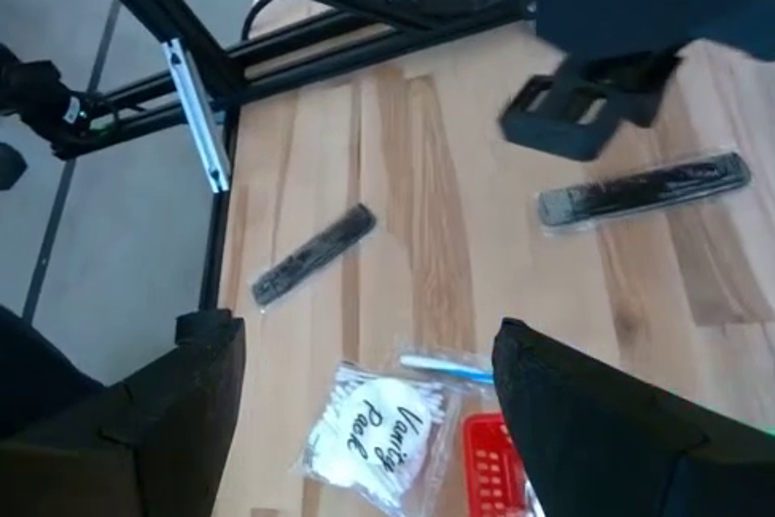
Along where the gripper points, the separation between its tips and the red basket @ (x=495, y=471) is 15.3 cm.
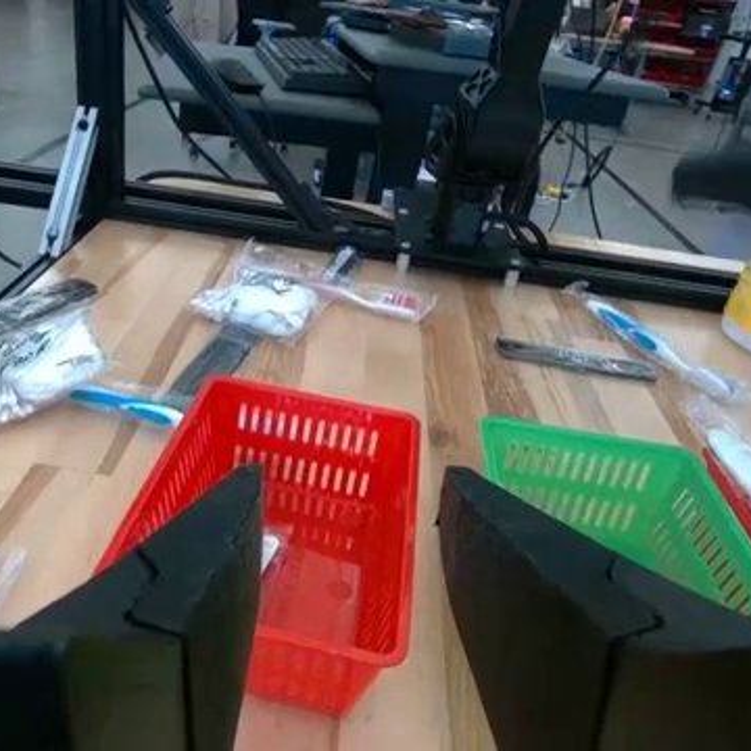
Along where the gripper points, the separation between its tips and the green basket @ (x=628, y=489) is 21.9 cm.
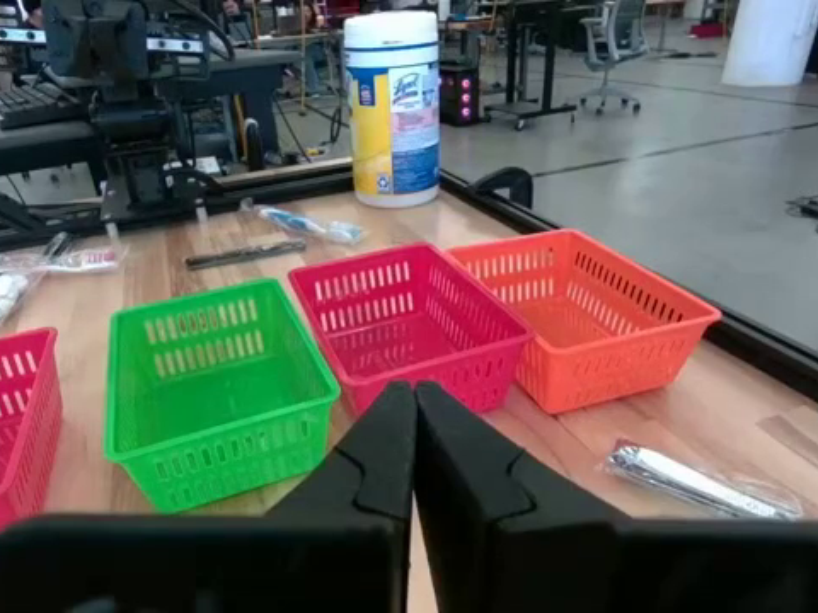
Along where the gripper points, the separation between its tips and the orange basket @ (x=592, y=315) is 29.4 cm.
